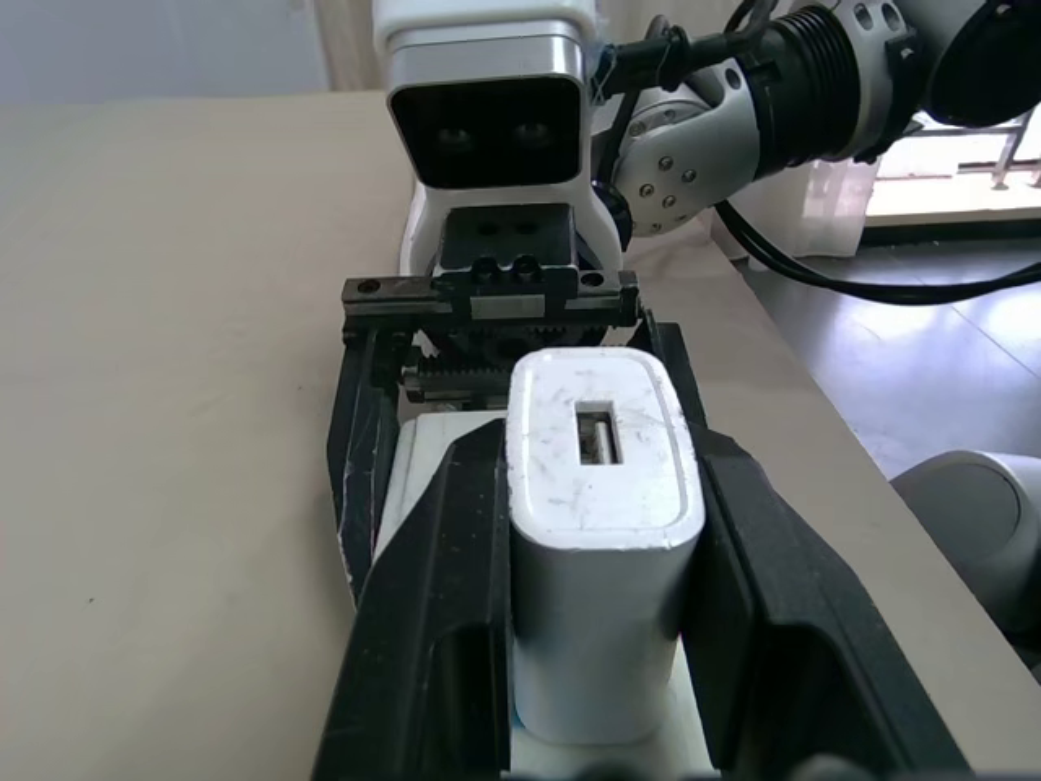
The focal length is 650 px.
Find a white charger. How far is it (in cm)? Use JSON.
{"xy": [605, 484], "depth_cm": 7.4}
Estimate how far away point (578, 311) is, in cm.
16.6
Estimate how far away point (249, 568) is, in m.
0.164
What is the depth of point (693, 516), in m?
0.071
